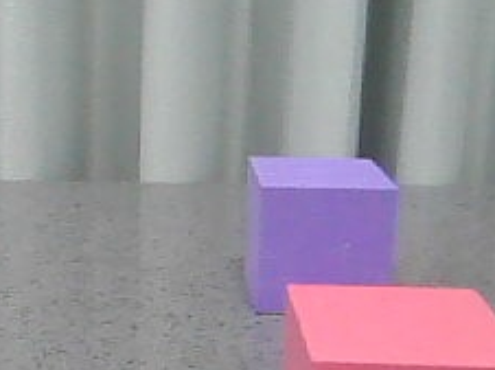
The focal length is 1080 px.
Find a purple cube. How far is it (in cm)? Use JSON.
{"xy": [320, 215], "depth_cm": 47.3}
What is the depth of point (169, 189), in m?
0.695
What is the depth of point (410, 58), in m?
0.691
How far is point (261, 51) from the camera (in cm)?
70.2
